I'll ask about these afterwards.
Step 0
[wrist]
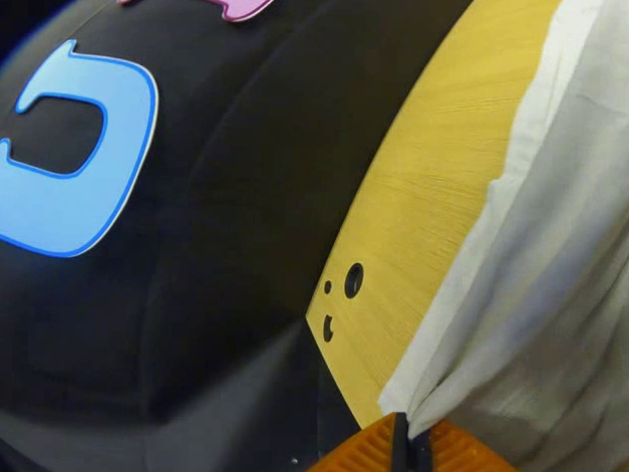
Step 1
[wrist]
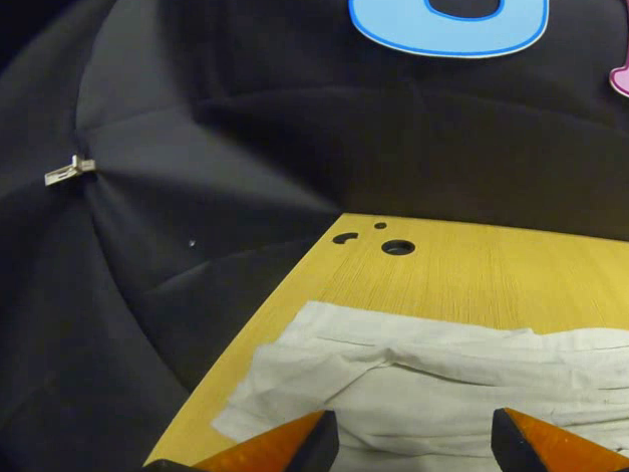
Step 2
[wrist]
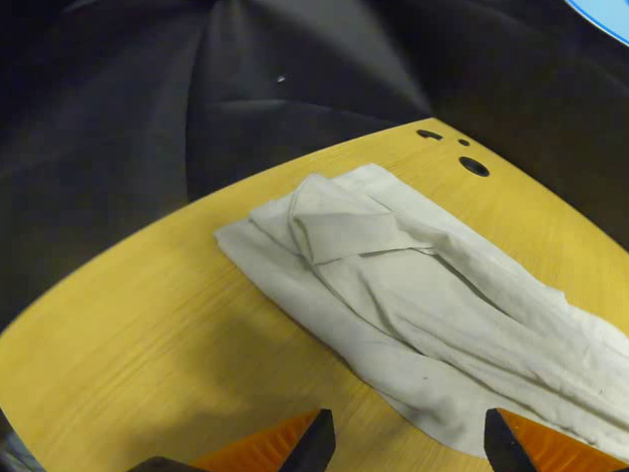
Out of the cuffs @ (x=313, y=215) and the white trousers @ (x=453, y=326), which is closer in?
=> Of the two, the cuffs @ (x=313, y=215) and the white trousers @ (x=453, y=326), the one nearest the camera is the white trousers.
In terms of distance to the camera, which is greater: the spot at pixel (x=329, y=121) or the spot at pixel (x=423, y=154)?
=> In terms of distance to the camera, between the spot at pixel (x=329, y=121) and the spot at pixel (x=423, y=154) the larger belongs to the spot at pixel (x=329, y=121).
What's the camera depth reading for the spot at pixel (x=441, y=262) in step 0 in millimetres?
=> Looking through the camera, the spot at pixel (x=441, y=262) in step 0 is about 282 mm away.
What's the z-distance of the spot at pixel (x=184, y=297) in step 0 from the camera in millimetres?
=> The range from the camera to the spot at pixel (x=184, y=297) in step 0 is 450 mm.
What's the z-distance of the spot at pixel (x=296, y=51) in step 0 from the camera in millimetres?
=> Judging by eye, the spot at pixel (x=296, y=51) in step 0 is 397 mm from the camera.
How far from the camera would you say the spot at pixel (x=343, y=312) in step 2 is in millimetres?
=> The distance between the camera and the spot at pixel (x=343, y=312) in step 2 comes out to 192 mm.
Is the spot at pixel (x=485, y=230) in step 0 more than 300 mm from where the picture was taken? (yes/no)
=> No
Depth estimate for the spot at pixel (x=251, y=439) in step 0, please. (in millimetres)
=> The camera is separated from the spot at pixel (x=251, y=439) in step 0 by 447 mm.
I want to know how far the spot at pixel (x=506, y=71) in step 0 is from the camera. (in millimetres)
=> Relative to the camera, the spot at pixel (x=506, y=71) in step 0 sits at a depth of 298 mm.
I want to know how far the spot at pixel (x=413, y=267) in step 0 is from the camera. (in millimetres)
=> The z-distance from the camera to the spot at pixel (x=413, y=267) in step 0 is 324 mm.
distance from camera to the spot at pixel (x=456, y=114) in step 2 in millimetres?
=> From where the picture was taken, the spot at pixel (x=456, y=114) in step 2 is about 530 mm away.
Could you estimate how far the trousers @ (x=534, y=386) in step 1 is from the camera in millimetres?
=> The camera is separated from the trousers @ (x=534, y=386) in step 1 by 189 mm.
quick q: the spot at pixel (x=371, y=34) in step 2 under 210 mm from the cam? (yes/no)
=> No
